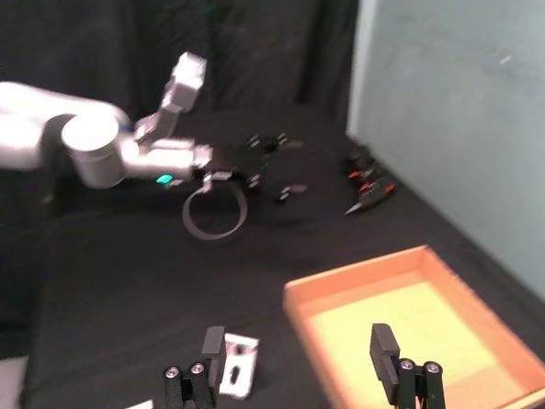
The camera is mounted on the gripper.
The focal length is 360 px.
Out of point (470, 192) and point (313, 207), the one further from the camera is point (470, 192).
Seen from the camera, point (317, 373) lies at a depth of 0.371m.
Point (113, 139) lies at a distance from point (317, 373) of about 0.347m.
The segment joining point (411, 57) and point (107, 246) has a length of 0.884m.
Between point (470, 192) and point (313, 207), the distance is 0.490m.
